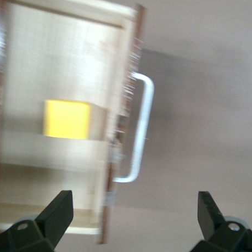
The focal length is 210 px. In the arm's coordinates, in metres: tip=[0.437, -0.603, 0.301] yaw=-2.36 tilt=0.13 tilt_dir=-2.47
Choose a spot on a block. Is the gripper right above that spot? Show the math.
Block: at (66, 119)
Going straight down, the gripper lands at: (126, 137)
Gap right in the picture ~ -0.081 m
Gap up in the picture ~ 0.055 m
Picture right, in the arm's axes = (cos(yaw), sin(yaw)) = (cos(-2.36), sin(-2.36)) = (-0.710, -0.704)
Picture up, in the arm's axes = (-sin(yaw), cos(yaw)) = (0.704, -0.710)
Move = gap right * picture right + gap up * picture up = -0.081 * (-0.710, -0.704) + 0.055 * (0.704, -0.710) = (0.096, 0.018) m
Target = tip + move = (0.437, -0.603) + (0.096, 0.018) = (0.533, -0.585) m
Length of the move = sqrt(0.096**2 + 0.018**2) = 0.098 m
Lined up (within 0.02 m)? 0.098 >= 0.02, so no
